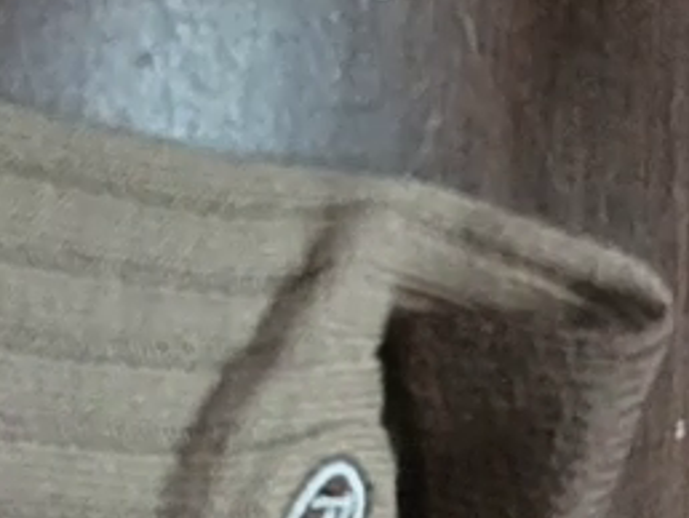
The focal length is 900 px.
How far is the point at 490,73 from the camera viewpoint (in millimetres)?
97

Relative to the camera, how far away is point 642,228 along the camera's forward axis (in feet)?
0.380

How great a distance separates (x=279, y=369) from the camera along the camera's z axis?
78mm

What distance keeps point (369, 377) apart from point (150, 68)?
0.035 m

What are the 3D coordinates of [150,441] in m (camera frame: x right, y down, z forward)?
(-0.016, 0.015, 0.072)

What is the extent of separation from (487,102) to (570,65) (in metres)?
0.015

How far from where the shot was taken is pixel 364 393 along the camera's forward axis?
0.275 feet

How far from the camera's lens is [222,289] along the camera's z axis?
76mm

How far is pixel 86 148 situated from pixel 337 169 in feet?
0.084

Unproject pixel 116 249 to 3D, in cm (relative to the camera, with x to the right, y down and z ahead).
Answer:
(-1.9, -0.1, 7.2)

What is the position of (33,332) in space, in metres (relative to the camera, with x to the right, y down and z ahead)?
(-0.024, 0.006, 0.068)

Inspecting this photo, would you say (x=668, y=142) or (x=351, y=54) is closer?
(x=351, y=54)

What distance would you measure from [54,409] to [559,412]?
1.73 inches

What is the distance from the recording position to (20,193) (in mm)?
68

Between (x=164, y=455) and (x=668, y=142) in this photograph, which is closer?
(x=164, y=455)

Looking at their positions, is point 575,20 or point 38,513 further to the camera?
point 575,20

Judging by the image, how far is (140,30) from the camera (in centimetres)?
7.3

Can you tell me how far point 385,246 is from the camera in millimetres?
83

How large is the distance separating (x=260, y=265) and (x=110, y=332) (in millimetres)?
14

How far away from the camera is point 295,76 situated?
0.272 feet
